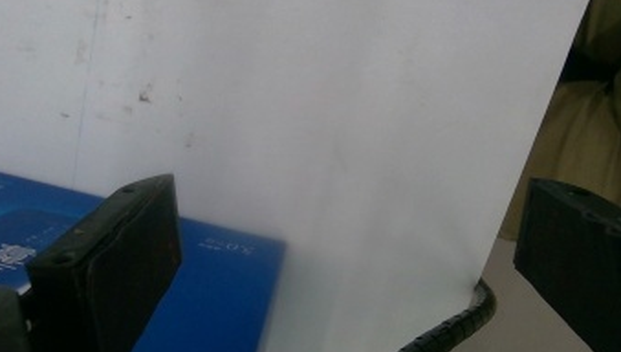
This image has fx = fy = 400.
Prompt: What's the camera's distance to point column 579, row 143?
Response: About 14.2 inches from the camera.

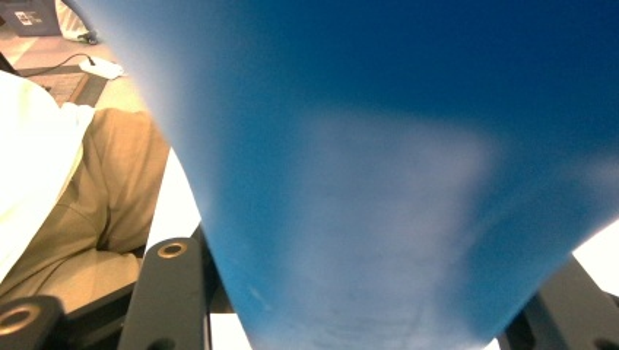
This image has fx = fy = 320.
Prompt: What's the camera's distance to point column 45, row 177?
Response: About 11.7 inches from the camera.

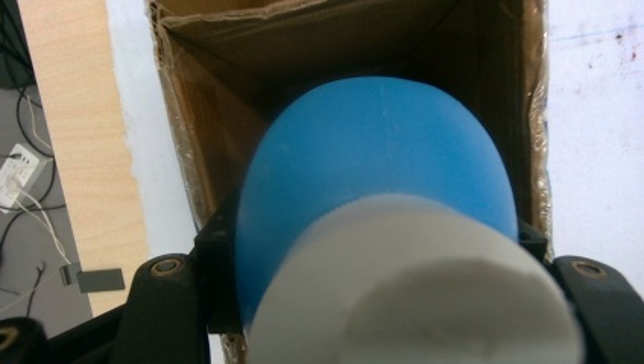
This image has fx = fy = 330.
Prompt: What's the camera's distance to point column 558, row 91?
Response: About 9.2 inches from the camera.

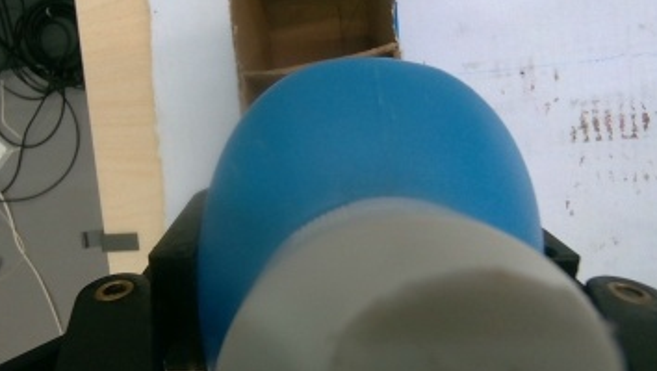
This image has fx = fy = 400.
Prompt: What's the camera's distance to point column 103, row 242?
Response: About 17.8 inches from the camera.

